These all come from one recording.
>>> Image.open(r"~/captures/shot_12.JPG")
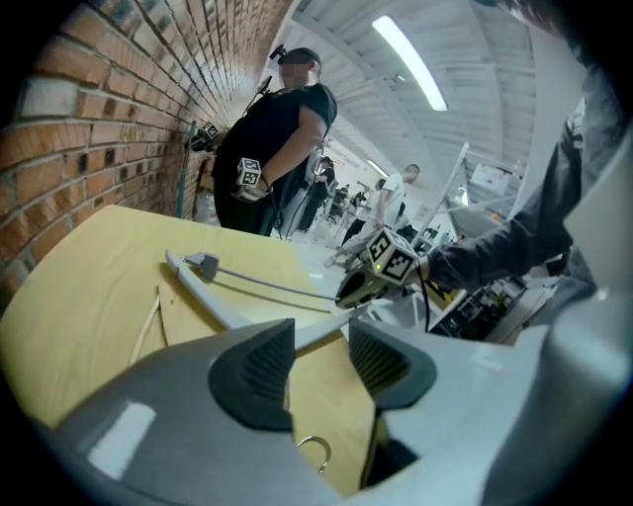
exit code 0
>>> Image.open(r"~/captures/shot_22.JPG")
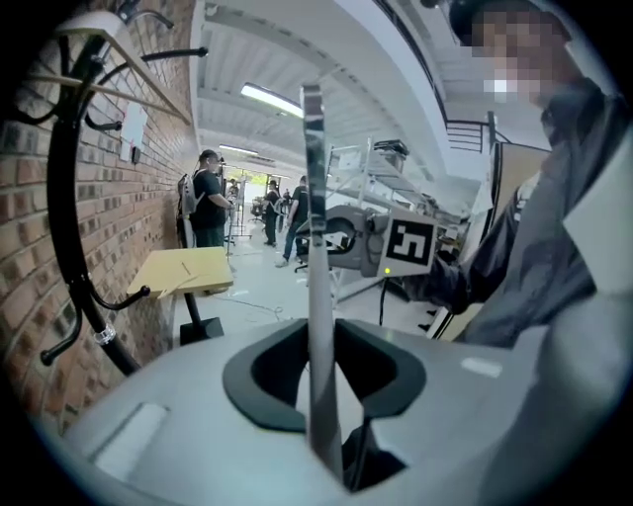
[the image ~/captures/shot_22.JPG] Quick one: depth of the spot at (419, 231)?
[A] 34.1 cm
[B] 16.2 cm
[B] 16.2 cm
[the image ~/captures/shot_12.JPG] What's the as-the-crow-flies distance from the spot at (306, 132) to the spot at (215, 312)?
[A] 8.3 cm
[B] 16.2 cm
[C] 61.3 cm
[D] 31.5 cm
[C] 61.3 cm
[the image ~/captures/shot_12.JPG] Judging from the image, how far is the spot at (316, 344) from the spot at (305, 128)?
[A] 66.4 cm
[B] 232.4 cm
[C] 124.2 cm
[A] 66.4 cm
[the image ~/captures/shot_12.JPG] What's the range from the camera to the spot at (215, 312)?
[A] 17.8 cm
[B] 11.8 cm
[A] 17.8 cm
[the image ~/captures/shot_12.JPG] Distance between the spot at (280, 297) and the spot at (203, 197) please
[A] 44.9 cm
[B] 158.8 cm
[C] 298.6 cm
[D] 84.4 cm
[B] 158.8 cm
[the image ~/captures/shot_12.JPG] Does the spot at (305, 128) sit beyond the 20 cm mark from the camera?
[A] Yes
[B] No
[A] Yes
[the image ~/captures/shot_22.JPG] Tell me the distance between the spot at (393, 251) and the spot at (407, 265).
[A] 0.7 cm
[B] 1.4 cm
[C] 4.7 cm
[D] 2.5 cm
[D] 2.5 cm
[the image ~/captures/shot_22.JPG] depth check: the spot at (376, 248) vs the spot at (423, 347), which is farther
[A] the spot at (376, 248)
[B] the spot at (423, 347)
[A] the spot at (376, 248)
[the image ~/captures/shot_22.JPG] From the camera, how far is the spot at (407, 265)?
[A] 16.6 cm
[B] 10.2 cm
[A] 16.6 cm
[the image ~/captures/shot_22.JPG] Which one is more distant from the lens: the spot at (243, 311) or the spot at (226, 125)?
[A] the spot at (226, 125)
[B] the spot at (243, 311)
[A] the spot at (226, 125)
